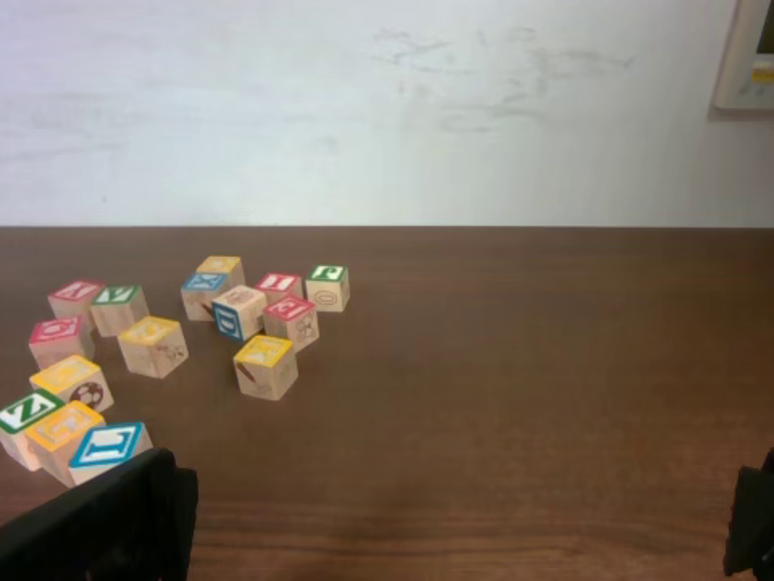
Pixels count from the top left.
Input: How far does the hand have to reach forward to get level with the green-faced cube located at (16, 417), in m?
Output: 0.167 m.
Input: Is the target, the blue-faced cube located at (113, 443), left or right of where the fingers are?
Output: Left.
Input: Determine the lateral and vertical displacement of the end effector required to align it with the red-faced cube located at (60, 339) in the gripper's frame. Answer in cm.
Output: 26.8 cm to the left; 11.3 cm down.
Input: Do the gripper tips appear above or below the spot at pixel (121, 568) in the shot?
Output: Above.
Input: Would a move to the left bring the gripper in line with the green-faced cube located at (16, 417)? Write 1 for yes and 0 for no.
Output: 1
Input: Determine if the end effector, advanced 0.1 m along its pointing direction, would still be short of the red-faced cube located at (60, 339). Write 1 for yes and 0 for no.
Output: 1
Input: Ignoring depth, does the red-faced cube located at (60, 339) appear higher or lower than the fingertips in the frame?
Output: Higher.
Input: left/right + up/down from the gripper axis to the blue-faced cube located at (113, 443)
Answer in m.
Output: 0.178 m to the left; 0.123 m down.
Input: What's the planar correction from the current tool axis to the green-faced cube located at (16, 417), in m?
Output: 0.243 m to the left; 0.120 m down.
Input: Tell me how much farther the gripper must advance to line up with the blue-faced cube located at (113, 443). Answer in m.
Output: 0.150 m.
